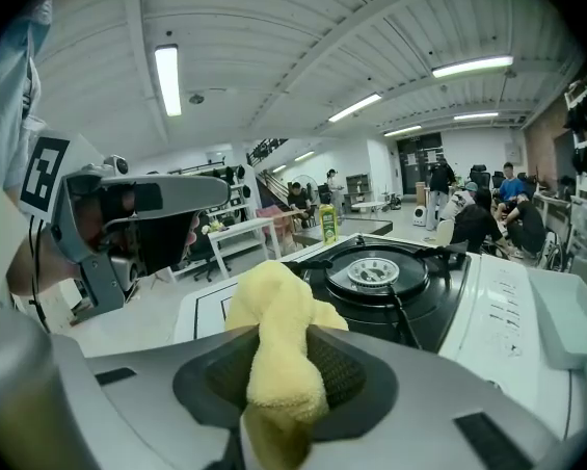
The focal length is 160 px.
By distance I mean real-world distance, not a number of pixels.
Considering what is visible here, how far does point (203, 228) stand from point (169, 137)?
2530mm

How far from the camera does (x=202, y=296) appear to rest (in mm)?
372

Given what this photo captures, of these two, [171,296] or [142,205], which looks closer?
[142,205]

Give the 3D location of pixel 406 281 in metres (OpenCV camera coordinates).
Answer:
(0.130, 0.051, 0.153)

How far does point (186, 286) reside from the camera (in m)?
2.266

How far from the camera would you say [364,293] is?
15.3 centimetres

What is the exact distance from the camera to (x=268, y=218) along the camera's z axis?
6.886 feet

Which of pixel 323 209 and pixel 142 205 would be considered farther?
pixel 323 209

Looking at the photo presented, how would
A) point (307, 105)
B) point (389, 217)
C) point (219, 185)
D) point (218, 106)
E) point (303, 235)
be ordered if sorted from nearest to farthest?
1. point (219, 185)
2. point (303, 235)
3. point (218, 106)
4. point (307, 105)
5. point (389, 217)

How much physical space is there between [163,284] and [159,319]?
1347 millimetres

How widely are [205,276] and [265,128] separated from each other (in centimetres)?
383.3

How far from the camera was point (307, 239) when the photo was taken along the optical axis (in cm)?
121.2

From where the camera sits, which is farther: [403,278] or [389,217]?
[389,217]

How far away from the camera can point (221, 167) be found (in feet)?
9.275

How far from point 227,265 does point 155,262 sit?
119.36 inches

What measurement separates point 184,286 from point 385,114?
6355 mm

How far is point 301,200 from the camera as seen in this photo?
11.086 feet

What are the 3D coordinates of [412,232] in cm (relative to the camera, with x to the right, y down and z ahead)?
(231.3, -8.4, 265.1)

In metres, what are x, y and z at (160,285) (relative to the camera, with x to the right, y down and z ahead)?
(-2.673, 0.974, 2.463)

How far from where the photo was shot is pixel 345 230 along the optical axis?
1215mm

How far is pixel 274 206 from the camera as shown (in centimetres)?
400.8

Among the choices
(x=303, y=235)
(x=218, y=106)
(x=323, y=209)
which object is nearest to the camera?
(x=323, y=209)

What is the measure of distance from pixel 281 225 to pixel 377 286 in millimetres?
3177
